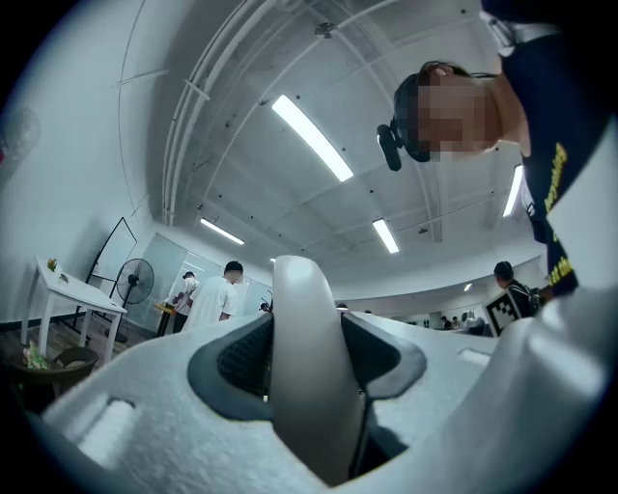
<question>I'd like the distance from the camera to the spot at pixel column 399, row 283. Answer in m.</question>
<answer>3.778 meters, roughly.</answer>
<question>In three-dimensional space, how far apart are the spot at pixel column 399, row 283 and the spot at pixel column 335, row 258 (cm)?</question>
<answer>Just about 237.6 centimeters.</answer>
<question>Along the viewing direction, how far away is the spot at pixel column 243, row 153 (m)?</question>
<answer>Approximately 2.433 meters.</answer>
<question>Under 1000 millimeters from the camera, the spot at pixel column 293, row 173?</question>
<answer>No.</answer>
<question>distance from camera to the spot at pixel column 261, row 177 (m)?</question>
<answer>Approximately 2.879 meters.</answer>
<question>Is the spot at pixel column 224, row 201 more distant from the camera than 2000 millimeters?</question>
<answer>Yes.</answer>
